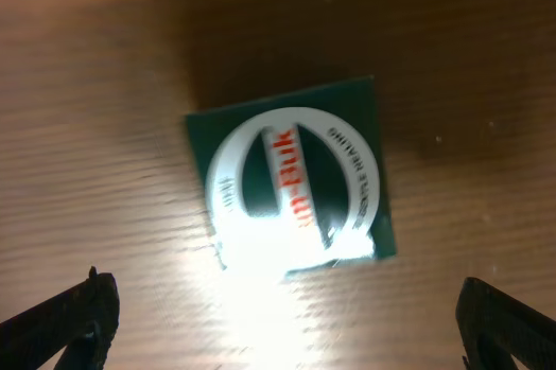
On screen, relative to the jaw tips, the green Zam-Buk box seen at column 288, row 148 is higher.
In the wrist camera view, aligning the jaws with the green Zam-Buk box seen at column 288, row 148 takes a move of 0.0 centimeters right and 3.3 centimeters up.
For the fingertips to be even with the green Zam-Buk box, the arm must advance 3.4 centimeters.
